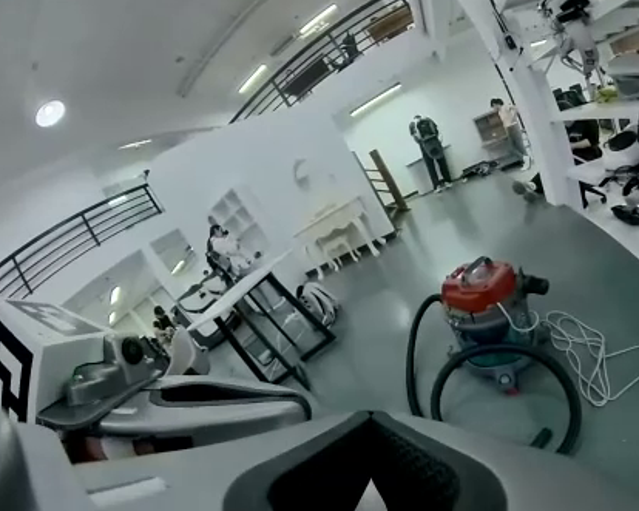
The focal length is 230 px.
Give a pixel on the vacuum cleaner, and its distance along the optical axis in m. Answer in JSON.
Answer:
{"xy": [488, 306], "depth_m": 0.589}

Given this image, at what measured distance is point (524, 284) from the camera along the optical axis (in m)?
0.554

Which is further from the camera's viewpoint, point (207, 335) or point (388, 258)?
point (207, 335)

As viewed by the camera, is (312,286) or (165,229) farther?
(165,229)

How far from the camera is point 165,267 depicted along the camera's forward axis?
4.749m

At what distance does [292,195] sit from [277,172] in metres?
0.426

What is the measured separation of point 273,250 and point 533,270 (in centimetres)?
356.1

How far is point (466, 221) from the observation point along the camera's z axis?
2.279 meters

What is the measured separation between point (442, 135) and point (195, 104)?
19.463 ft

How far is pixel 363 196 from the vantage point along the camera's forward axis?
322.4 cm

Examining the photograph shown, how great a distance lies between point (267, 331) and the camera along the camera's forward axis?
2.966 metres

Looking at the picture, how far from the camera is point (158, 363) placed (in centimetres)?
275.6

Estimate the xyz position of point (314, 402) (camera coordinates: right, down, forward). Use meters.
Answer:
(-0.062, 0.872, 1.250)

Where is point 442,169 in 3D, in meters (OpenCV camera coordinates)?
(2.462, -1.895, 4.399)

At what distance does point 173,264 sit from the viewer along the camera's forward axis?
4.878 metres

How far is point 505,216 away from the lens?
180.8 cm

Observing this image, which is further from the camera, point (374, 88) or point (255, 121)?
point (374, 88)

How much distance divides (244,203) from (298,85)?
289.6 centimetres
